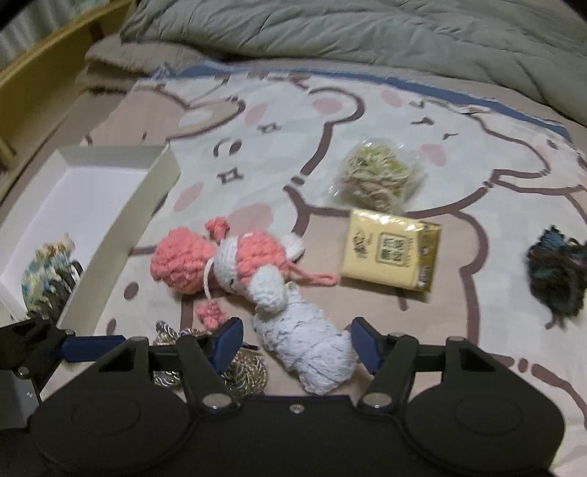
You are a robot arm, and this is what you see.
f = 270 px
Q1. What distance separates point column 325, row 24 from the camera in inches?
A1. About 17.6 in.

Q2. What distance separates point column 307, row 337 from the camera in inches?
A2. About 6.3 in.

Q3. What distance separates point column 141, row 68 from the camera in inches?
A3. About 19.2 in.

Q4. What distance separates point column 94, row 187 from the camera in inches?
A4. About 12.9 in.

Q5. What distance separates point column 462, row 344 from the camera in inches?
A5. About 3.1 in.

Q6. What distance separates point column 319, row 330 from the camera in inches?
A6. About 6.5 in.

